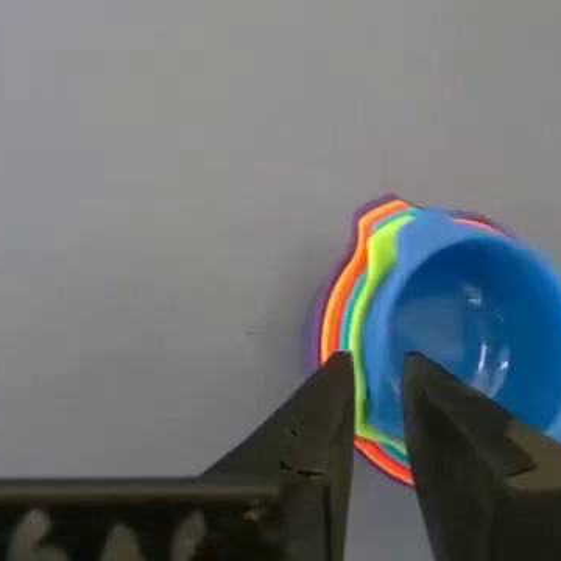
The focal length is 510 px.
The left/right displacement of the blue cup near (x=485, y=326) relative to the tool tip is 3.8 cm right.
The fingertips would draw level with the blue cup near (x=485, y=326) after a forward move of 4.9 cm.
